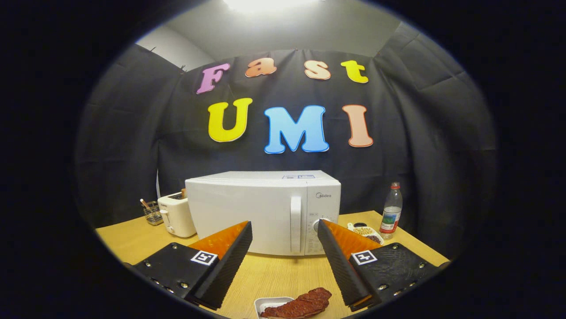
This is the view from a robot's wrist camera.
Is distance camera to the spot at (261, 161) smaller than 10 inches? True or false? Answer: False
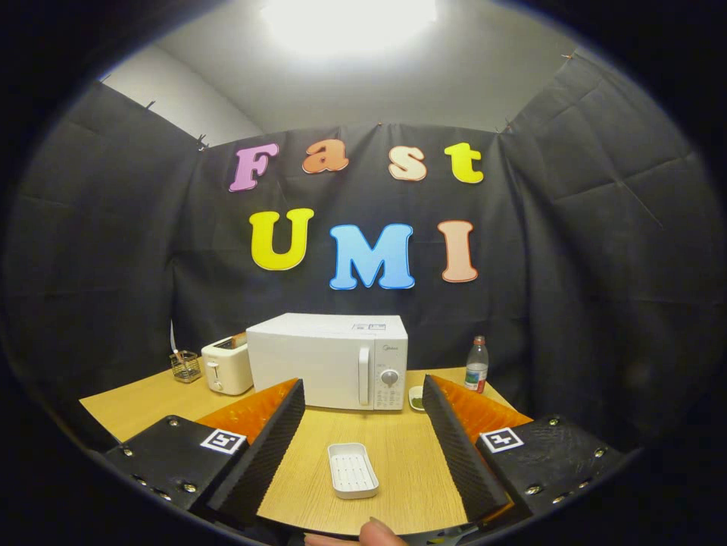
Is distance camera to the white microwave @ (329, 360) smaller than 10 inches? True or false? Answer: False
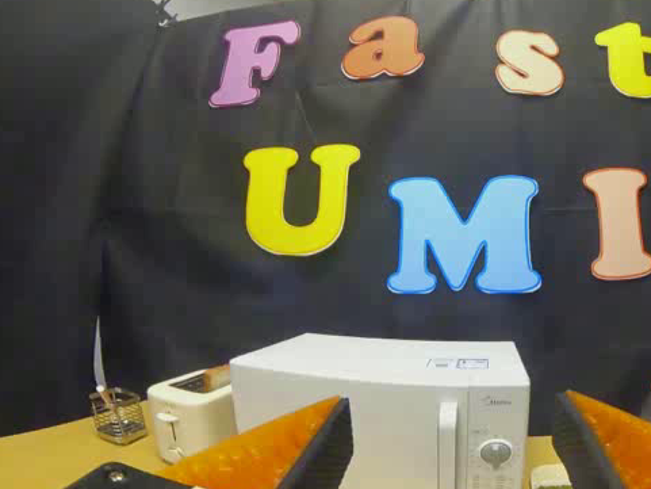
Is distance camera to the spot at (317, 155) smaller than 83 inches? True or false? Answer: True
